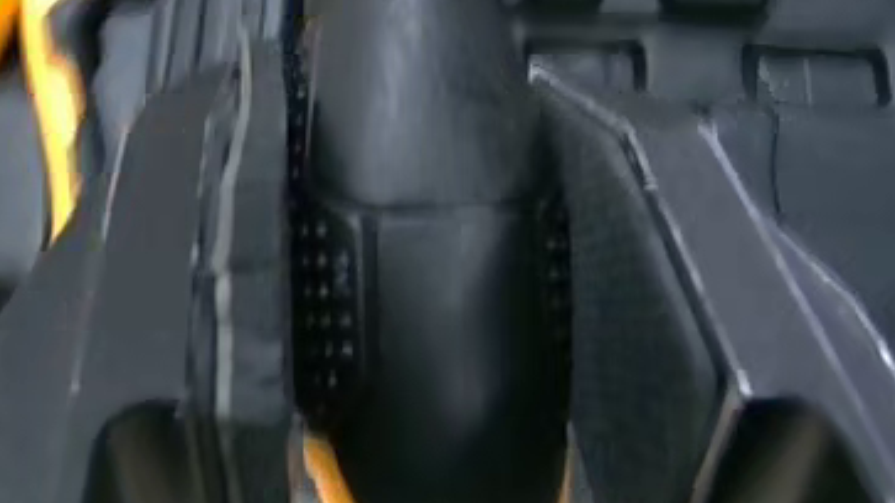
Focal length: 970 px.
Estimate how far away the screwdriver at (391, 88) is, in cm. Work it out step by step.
Physical size ≈ 2.0 cm
Opposite edges: (302, 90), (531, 86)
Size in pixels = √((531 − 302)² + (90 − 86)²) = 229 px
Depth = focal length × physical size / size in pixels = 970 × 2.0 / 229 = 8.5 cm
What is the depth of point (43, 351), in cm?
5.9
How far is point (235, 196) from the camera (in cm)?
6.7
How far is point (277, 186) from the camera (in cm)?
6.9
